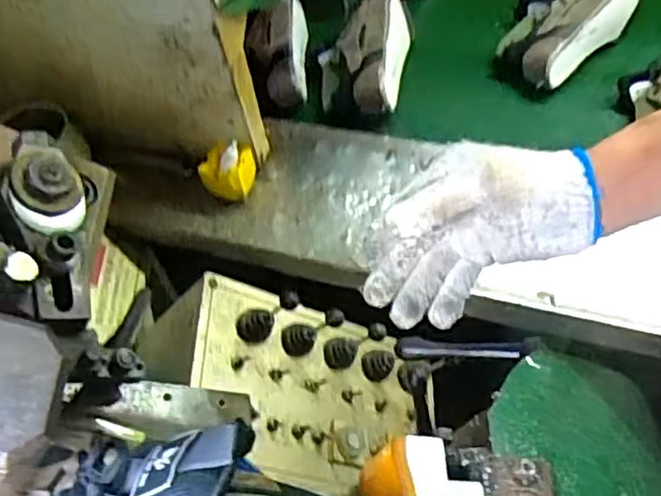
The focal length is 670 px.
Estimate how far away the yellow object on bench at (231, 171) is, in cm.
92.6
